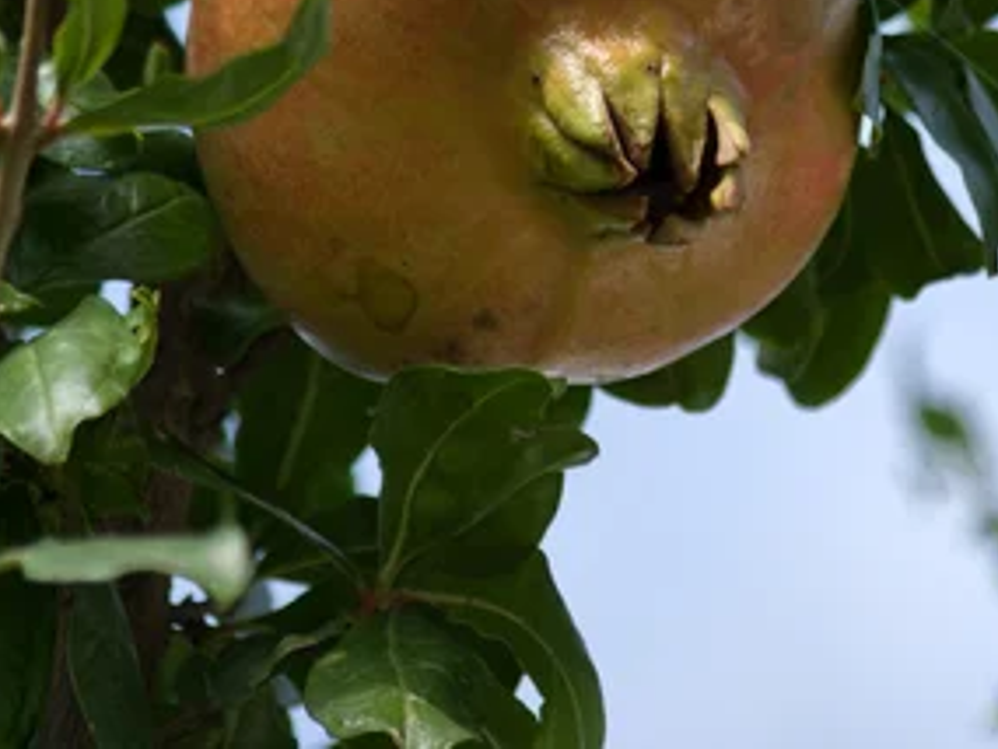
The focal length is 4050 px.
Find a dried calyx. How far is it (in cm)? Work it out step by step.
Position in the image: (639, 131)
Opposite edges: (548, 40), (730, 211)
Span in pixels = √((730 - 548)² + (211 - 40)²) = 250 px
Actual span ≈ 3.2 cm
Depth = focal length × actual span / span in pixels = 4050 × 3.2 / 250 = 51.8 cm
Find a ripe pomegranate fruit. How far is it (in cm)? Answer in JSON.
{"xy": [534, 33], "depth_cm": 51.8}
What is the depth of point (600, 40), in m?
0.518
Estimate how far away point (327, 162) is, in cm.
51.9
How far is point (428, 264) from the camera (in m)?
0.523
